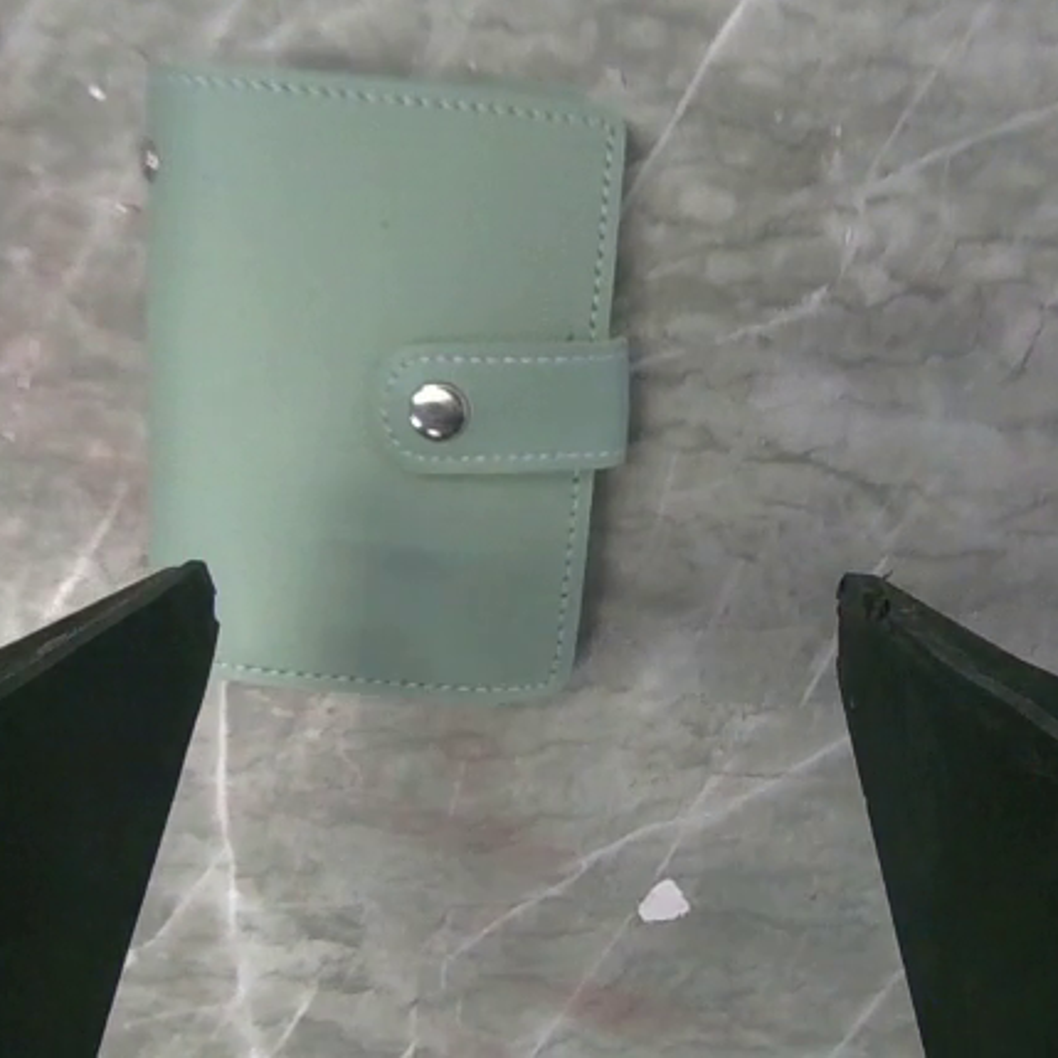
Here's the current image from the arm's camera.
Tell me if the wallet @ (388, 361) is wider than 10 cm. (Y/N) N
Estimate depth: the wallet @ (388, 361). Use cm. Round it. Maybe 18 cm.
